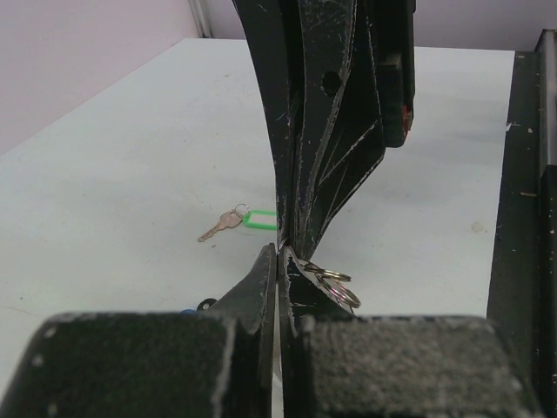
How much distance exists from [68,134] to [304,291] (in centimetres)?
60.7

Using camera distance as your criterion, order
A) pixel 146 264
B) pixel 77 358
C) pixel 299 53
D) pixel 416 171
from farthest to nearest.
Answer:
1. pixel 416 171
2. pixel 146 264
3. pixel 299 53
4. pixel 77 358

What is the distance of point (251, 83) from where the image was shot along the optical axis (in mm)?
596

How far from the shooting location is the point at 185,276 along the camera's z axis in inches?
12.86

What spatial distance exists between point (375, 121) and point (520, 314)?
0.21 metres

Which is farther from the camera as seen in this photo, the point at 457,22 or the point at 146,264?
the point at 457,22

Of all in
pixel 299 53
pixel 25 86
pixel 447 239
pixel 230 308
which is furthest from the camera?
pixel 25 86

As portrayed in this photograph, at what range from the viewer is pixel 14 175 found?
0.50 meters

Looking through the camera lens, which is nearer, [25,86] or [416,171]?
[416,171]

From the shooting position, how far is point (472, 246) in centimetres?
30.7

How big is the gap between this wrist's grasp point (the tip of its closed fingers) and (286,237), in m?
0.01

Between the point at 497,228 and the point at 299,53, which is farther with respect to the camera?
the point at 497,228

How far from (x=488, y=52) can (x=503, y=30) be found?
7.7cm

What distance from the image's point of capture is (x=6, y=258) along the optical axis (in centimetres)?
37.8

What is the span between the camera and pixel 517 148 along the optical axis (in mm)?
403

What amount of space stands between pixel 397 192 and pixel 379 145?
8.02 inches

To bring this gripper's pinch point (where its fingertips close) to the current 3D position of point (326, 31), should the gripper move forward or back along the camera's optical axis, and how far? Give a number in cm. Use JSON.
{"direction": "back", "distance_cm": 2.7}

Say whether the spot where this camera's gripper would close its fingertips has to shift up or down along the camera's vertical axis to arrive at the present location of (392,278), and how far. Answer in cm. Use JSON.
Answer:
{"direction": "down", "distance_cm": 4.0}

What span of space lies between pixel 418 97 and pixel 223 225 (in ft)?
1.13

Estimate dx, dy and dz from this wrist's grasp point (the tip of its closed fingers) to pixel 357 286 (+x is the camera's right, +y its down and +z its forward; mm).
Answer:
(67, 47, 145)

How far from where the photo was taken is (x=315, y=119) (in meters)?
0.14

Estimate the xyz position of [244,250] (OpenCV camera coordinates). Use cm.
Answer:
(-3.6, 3.8, 33.8)

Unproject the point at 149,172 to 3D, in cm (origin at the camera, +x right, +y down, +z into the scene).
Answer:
(-17.7, -5.2, 45.3)

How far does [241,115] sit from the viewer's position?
0.52 m

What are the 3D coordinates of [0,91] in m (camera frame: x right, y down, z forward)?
(-0.435, -0.187, 0.522)

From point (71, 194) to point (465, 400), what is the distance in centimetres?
50.7

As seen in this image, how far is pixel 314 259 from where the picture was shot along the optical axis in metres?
0.32
